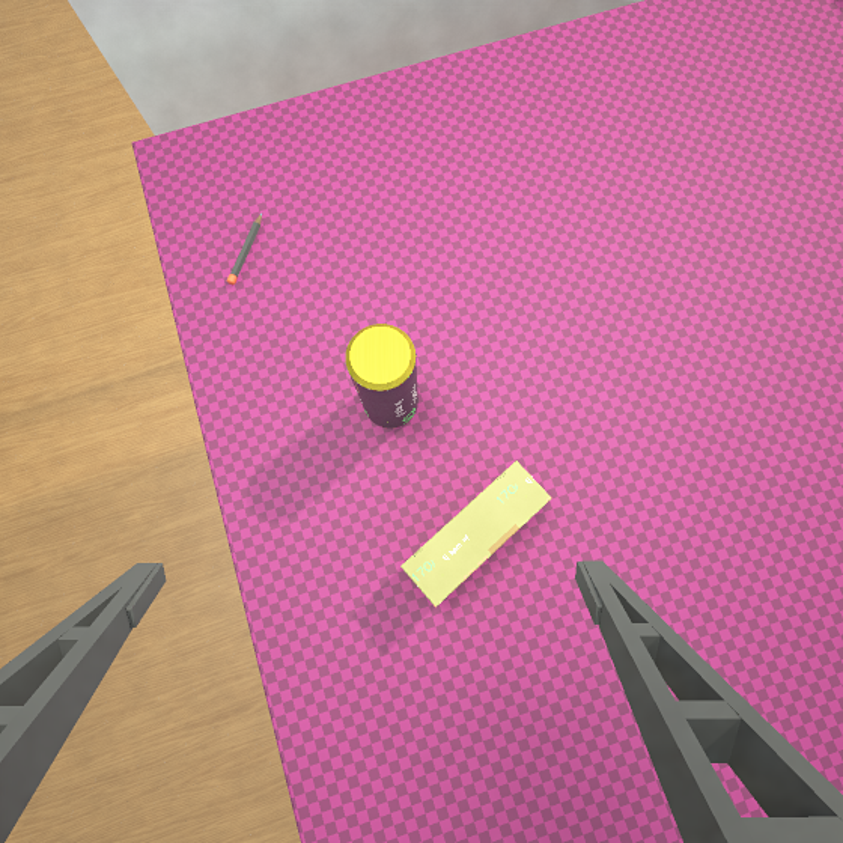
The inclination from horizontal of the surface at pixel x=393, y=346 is 0 degrees.
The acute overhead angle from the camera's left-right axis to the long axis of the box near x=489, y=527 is 42 degrees.
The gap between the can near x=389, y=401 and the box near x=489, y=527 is 9.7 cm.
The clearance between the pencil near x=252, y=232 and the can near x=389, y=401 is 17.7 cm.
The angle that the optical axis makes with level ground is 76 degrees.
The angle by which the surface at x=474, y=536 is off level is 0 degrees.
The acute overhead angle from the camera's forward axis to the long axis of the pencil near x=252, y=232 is 20 degrees.
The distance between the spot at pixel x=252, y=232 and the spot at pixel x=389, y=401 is 27.2 cm.
